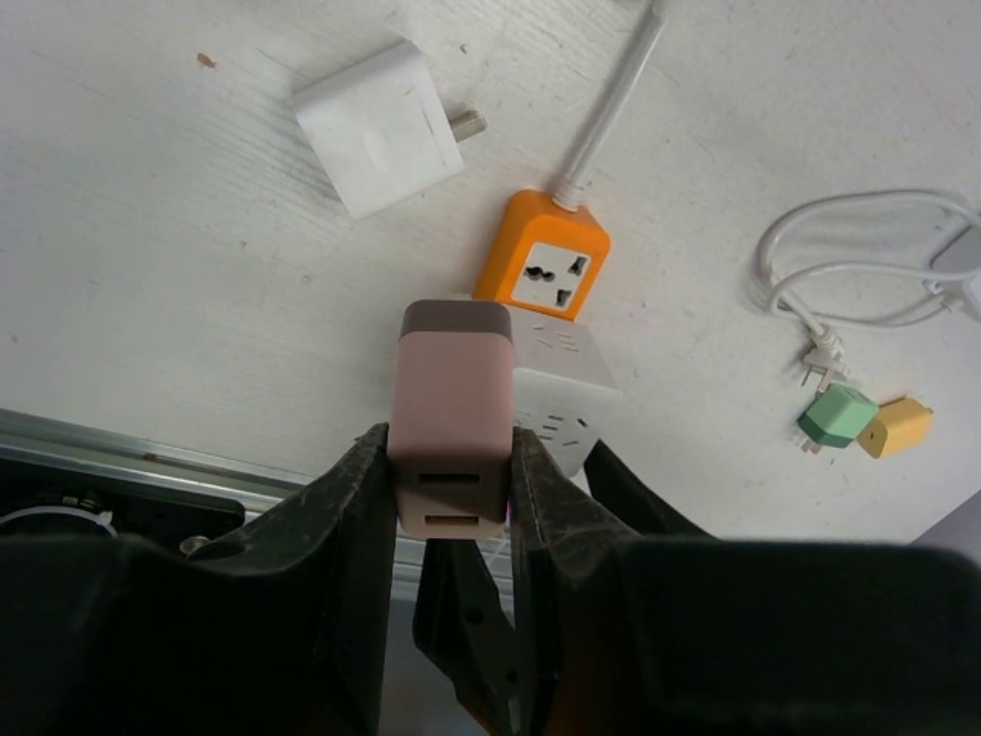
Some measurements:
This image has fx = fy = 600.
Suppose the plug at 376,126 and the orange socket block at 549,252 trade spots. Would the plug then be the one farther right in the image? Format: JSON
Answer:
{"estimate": "yes"}
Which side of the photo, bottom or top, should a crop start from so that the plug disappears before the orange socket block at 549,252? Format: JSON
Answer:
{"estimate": "top"}
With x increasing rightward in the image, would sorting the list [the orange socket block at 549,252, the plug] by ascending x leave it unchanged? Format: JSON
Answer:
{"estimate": "no"}
